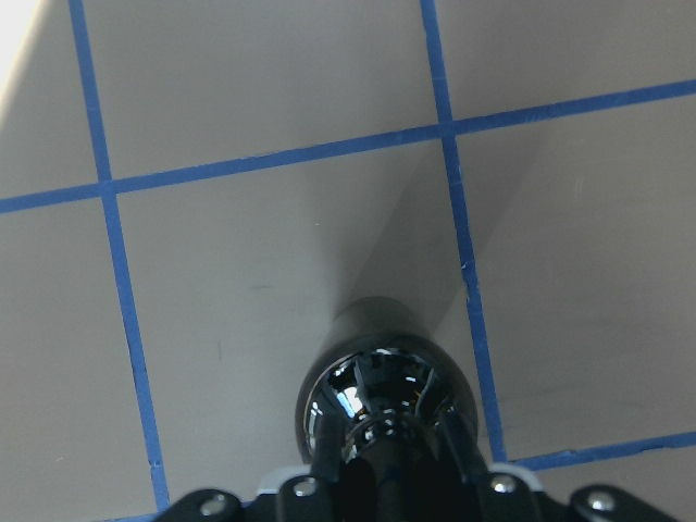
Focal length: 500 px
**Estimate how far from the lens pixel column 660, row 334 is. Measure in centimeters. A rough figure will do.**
About 35 cm.

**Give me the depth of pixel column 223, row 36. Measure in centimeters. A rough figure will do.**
About 35 cm.

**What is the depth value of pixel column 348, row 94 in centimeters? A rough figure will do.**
About 35 cm.

